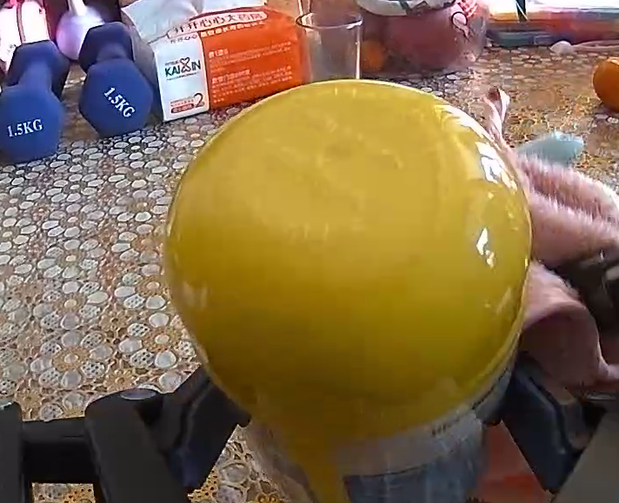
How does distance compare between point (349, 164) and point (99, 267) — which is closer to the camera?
point (349, 164)

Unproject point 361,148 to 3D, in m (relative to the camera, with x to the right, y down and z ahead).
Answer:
(0.008, -0.015, 0.095)

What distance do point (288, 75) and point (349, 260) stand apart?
19.44 inches

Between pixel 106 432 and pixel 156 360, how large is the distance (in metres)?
0.228

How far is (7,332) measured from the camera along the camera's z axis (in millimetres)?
332

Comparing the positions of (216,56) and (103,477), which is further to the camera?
(216,56)

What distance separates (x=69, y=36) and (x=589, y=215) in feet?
5.538

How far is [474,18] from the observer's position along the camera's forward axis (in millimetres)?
586

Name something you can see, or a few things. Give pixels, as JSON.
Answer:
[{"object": "blue-and-white label", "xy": [415, 477]}]

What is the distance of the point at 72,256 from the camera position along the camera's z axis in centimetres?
38.8

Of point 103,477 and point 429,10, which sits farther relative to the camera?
point 429,10

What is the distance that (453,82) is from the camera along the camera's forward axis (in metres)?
0.576

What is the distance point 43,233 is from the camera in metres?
0.412

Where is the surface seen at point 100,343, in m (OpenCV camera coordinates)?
(-0.109, 0.048, 0.324)

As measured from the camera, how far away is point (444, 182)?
0.091m

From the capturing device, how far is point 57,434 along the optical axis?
3.60 inches

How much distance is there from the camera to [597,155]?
446 mm

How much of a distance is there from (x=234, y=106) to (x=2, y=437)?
494 mm
